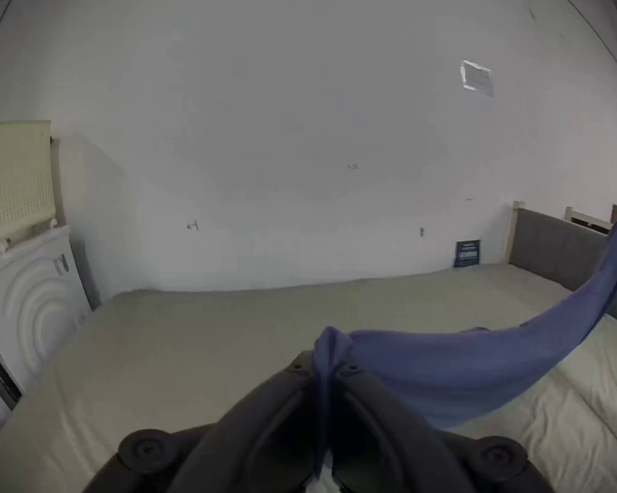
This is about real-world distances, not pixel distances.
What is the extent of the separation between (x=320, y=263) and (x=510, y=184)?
1133 millimetres

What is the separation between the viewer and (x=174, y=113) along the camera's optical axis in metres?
0.777

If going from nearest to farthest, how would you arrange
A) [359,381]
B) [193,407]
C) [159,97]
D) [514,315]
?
[359,381], [193,407], [514,315], [159,97]

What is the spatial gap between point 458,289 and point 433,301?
0.166m

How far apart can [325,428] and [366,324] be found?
658 mm

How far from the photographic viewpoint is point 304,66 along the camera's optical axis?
77.7cm

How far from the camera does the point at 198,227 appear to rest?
3.018ft

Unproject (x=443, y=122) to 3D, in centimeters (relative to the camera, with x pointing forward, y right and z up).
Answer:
(89.0, 58.7, 55.8)

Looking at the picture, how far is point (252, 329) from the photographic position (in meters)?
0.696

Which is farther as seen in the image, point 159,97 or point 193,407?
point 159,97

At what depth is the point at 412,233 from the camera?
102.8 centimetres

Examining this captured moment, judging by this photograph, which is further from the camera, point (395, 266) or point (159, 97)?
point (395, 266)

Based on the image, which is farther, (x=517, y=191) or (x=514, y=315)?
(x=517, y=191)

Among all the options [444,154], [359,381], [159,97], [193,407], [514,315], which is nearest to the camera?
[359,381]

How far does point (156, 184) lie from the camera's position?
84.9 cm

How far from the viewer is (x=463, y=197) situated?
3.300 feet

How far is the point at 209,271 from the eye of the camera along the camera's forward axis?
97.5 cm

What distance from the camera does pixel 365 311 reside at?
768 millimetres

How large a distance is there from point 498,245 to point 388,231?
73.5 centimetres

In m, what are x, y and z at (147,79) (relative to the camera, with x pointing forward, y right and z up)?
(0.708, -0.672, 0.682)

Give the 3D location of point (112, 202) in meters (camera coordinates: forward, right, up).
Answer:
(0.841, -0.855, 0.195)

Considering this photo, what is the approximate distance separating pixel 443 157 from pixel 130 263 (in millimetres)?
1482

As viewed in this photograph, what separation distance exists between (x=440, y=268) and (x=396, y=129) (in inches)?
27.62
